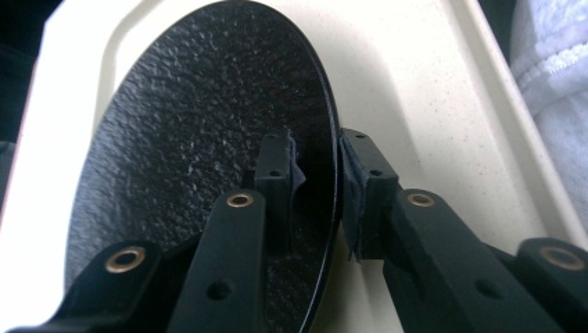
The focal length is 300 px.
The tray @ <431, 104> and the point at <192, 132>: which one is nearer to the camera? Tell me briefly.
Of the tray @ <431, 104> and the point at <192, 132>, the camera is closer to the tray @ <431, 104>.
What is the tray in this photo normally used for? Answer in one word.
Holding
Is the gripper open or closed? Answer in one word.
Closed
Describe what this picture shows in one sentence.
A black two-fingered gripper pinches the rim of a black, rounded, textured object in a pale beige tray, with some grey fabric at the right edge.
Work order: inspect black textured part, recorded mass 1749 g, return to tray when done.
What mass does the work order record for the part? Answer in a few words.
1749 g
